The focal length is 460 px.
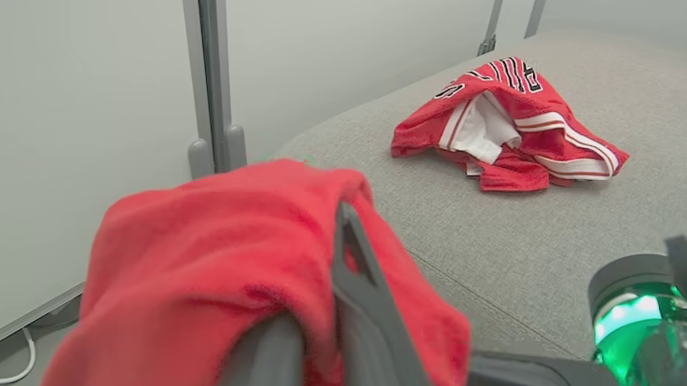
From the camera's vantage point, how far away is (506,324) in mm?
377

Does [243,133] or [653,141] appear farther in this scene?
[243,133]

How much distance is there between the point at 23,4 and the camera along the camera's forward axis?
48.7cm

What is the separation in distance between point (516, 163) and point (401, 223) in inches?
5.43

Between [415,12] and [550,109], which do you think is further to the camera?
[415,12]

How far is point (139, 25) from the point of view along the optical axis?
1.975 feet

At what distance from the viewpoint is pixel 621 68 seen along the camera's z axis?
0.798 meters

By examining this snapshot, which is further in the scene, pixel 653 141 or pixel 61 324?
pixel 61 324

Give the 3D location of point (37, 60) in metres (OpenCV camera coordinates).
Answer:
(-0.364, -0.159, 0.524)

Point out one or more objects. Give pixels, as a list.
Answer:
- garment (185, 283)

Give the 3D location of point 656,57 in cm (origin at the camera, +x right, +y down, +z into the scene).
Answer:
(60.5, -26.2, 86.8)

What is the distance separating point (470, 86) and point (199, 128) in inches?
18.65

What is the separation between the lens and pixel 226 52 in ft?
2.404

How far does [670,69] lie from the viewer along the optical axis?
807mm

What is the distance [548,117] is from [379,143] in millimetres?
190

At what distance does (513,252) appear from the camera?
0.411 meters

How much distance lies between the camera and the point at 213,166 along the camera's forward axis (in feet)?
2.685

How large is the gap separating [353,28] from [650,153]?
0.611m
